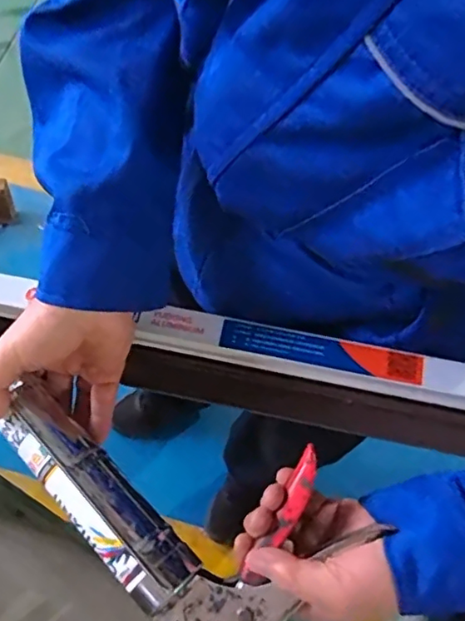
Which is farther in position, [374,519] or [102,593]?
[102,593]

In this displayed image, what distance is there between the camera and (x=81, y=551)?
1.090 meters

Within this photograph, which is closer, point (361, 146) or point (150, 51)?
point (361, 146)

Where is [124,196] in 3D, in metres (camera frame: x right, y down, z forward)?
(-0.069, -0.070, 0.365)

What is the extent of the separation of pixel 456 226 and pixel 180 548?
276 mm

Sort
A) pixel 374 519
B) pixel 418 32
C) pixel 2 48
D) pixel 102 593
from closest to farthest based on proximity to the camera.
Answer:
pixel 418 32, pixel 374 519, pixel 102 593, pixel 2 48

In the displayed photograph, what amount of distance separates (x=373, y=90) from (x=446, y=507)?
260mm

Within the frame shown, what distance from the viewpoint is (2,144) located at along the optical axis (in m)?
1.748

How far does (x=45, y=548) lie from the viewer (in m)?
1.079

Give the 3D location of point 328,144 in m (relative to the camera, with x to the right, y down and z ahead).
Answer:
(0.037, -0.066, 0.254)

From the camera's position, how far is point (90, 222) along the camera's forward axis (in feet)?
1.184

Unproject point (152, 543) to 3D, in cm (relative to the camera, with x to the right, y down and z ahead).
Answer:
(-5.5, 16.3, 37.2)

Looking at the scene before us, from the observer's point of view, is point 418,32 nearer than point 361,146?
Yes

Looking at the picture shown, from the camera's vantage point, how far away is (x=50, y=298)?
14.64 inches

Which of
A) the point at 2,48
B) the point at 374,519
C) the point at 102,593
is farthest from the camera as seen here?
the point at 2,48

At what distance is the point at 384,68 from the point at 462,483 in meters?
0.285

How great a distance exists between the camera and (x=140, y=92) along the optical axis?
13.83 inches

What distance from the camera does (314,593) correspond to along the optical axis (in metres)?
0.337

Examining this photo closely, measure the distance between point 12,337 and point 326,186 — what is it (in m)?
0.236

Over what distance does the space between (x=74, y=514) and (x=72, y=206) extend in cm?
21.7

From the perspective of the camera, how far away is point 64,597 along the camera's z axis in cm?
104.6

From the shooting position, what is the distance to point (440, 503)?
363mm

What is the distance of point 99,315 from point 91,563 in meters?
0.899
